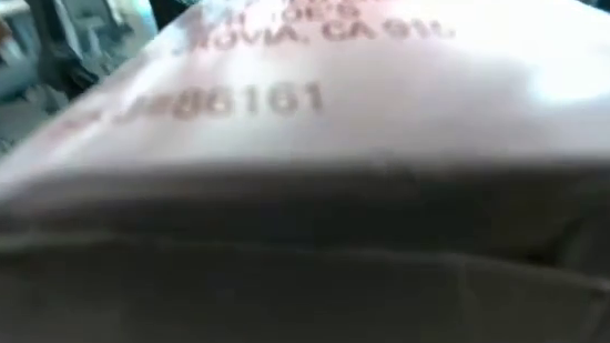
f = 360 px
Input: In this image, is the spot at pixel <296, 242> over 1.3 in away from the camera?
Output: Yes.
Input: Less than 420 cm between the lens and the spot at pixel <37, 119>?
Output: Yes.
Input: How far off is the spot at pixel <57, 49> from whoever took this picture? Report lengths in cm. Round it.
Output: 69
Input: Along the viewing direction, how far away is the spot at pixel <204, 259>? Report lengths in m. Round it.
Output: 0.05
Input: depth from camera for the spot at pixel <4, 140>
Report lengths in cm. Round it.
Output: 248
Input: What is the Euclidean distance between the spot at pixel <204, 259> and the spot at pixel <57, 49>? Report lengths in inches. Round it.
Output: 33
